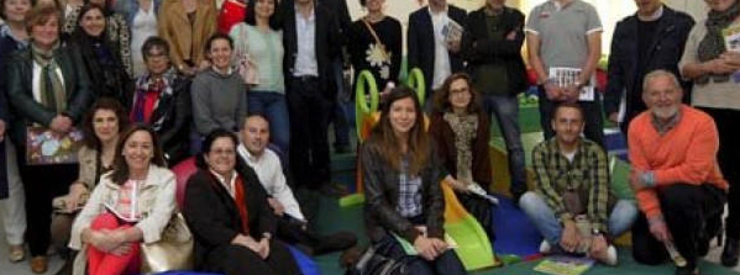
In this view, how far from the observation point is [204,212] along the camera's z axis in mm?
3213

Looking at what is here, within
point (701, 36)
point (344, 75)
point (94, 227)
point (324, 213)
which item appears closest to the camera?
point (94, 227)

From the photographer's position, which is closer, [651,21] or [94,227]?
[94,227]

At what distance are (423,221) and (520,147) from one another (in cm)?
117

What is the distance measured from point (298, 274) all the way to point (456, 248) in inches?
33.8

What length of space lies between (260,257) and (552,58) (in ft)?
6.85

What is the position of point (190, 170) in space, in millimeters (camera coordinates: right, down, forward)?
(-869, 162, 3909)

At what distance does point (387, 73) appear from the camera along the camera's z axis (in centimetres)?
499

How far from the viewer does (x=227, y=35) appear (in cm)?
420

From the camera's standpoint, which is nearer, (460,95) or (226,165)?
(226,165)

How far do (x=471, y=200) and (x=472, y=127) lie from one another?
15.9 inches

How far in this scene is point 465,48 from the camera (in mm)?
4644

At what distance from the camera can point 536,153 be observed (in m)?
3.88

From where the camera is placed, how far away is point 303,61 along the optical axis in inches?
179

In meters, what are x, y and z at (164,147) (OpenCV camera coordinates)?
(-1.06, 0.05, 4.18)

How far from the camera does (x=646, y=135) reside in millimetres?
3592

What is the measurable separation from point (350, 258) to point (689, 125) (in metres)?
1.62

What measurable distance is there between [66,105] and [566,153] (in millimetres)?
2418

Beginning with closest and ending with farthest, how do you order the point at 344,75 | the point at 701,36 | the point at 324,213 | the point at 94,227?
the point at 94,227 < the point at 701,36 < the point at 324,213 < the point at 344,75

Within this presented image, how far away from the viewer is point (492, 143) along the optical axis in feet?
16.6

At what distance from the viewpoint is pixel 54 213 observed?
12.8 ft

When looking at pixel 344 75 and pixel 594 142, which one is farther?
pixel 344 75

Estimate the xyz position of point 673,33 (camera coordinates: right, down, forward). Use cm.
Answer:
(149, -51, 391)
